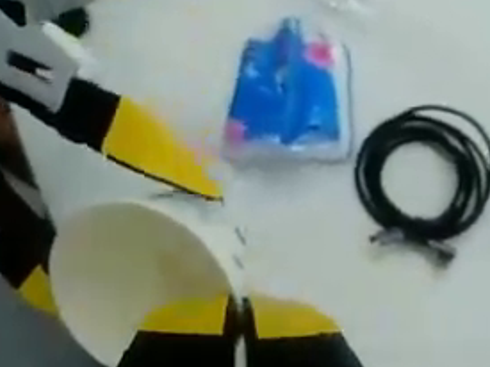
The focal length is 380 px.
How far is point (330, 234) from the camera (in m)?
0.261
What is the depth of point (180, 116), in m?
0.358
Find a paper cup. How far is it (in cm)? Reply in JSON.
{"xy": [136, 257], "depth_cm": 11.8}
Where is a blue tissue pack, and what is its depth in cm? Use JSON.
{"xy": [291, 106], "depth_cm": 29.6}
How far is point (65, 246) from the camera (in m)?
0.120
